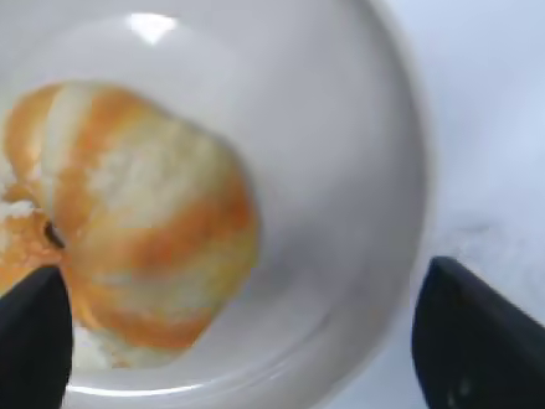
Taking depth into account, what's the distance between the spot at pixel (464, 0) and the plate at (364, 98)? 4.6 cm
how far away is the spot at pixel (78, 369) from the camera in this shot 24.3 cm
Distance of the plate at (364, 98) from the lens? 21.4 cm
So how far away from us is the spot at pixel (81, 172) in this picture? 20.4 cm
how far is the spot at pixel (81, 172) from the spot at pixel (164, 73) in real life 4.4 cm
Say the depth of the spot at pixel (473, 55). 21.3 cm
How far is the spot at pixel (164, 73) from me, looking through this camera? 20.9 cm
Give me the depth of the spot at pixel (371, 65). 21.3 cm
